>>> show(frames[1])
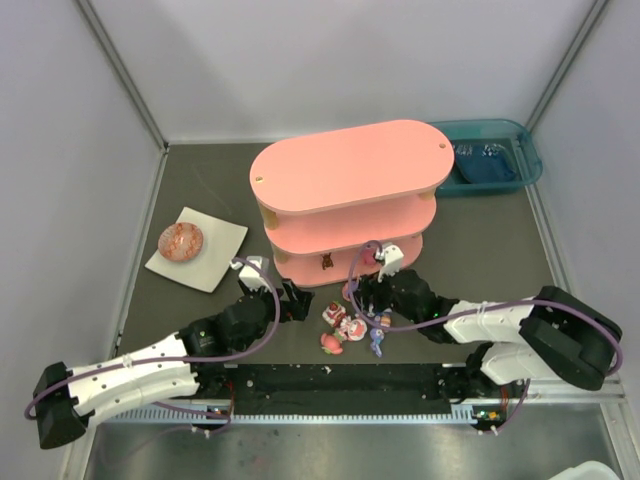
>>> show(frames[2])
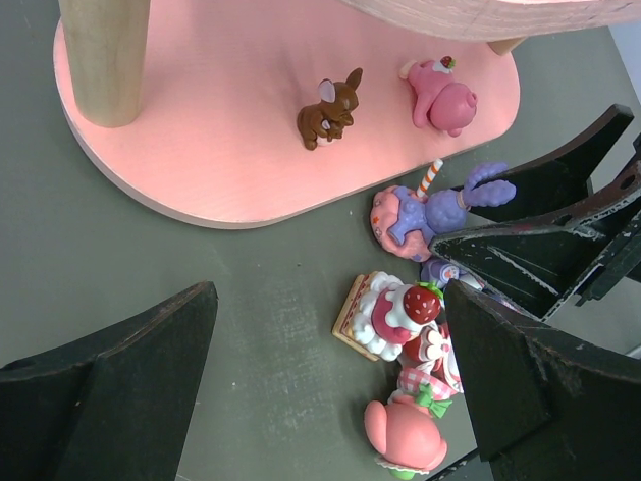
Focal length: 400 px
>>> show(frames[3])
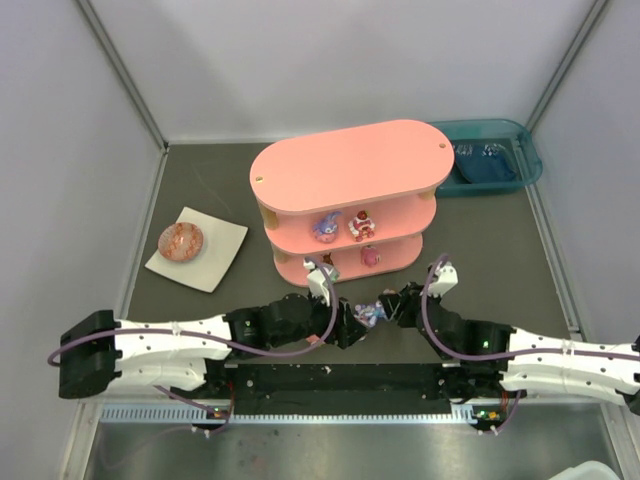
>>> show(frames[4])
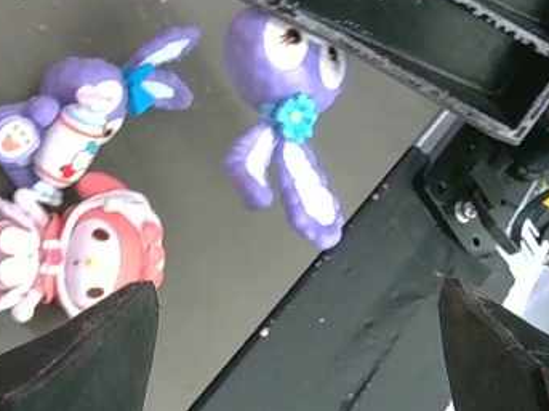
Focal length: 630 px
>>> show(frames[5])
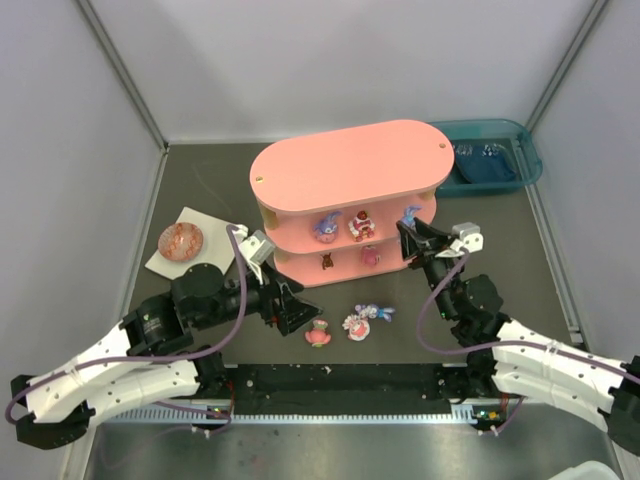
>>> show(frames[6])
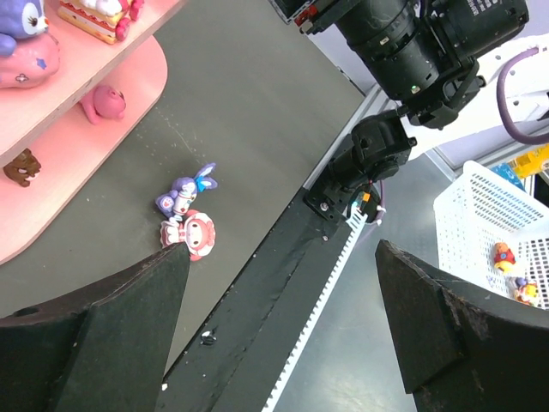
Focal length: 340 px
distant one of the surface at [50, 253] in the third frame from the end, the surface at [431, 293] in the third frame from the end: surface at [431, 293] in the third frame from the end
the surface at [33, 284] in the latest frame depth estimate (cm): 32
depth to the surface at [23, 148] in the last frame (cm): 20
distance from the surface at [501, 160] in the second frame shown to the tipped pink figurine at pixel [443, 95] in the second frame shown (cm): 14
